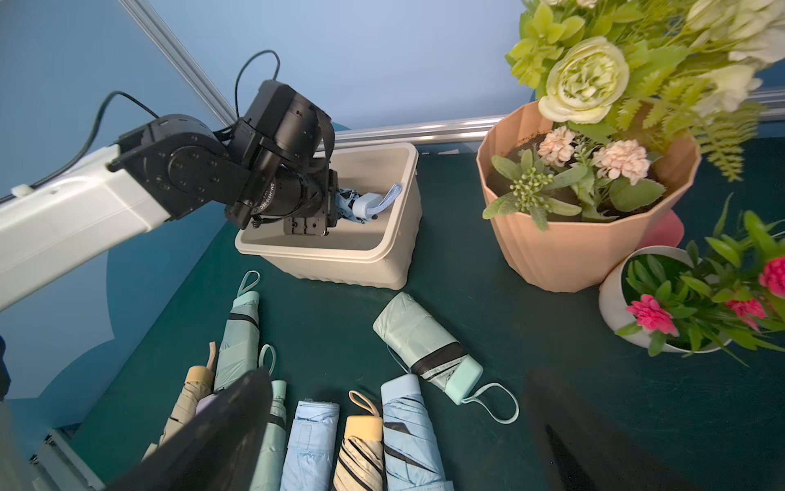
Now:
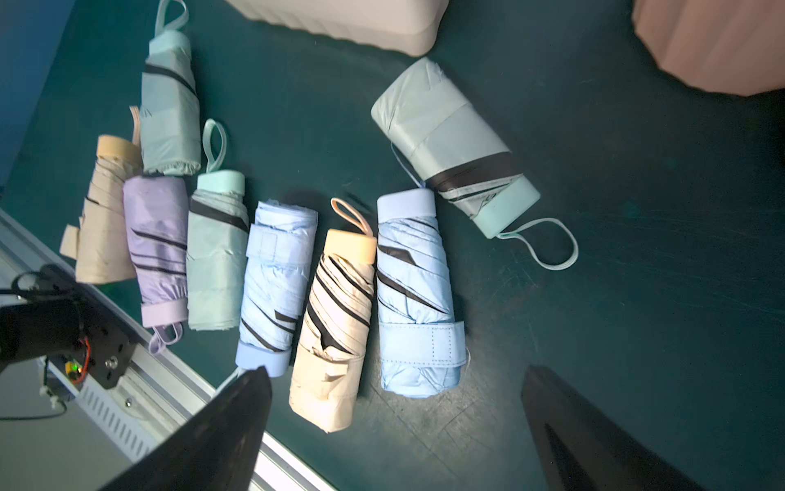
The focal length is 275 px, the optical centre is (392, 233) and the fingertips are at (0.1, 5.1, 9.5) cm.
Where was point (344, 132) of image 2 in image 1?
[355, 342]
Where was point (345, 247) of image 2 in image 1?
[360, 429]
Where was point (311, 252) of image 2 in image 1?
[334, 439]
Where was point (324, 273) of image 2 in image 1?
[345, 455]
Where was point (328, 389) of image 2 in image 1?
out of view
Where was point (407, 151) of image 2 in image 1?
[396, 349]
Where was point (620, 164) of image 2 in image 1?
[524, 340]
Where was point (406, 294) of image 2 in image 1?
[405, 460]
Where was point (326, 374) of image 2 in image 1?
out of view
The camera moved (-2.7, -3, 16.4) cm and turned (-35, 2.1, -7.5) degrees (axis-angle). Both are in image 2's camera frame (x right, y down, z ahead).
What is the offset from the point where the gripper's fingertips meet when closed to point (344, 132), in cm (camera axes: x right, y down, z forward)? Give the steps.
In image 1: (355, 342)
Lens distortion: small, but non-square pixels can throw off triangulation
Depth by eye ≈ 29.7 cm
Right of the camera ≈ -5.1 cm
Down from the camera ≈ -10.1 cm
From the fingertips = (right, down, depth) − fingertips = (-5.1, -10.1, 29.7) − (0.1, 5.1, 9.5) = (-5.2, -15.2, 20.2) cm
Is that point where the fingertips would close? no
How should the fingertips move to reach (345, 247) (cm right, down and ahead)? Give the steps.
In image 1: (360, 429)
Lens distortion: small, but non-square pixels can throw off triangulation
Depth by eye ≈ 26.1 cm
Right of the camera = (x − centre x) × depth ÷ focal length = (345 − 392) × 26.1 ÷ 275 = -4.5 cm
Down from the camera = (y − centre y) × depth ÷ focal length = (247 − 233) × 26.1 ÷ 275 = 1.3 cm
From the fingertips = (right, down, depth) − fingertips = (-4.5, 1.3, 26.1) − (0.1, 5.1, 9.5) = (-4.6, -3.8, 16.6) cm
Is that point where the fingertips would close? no
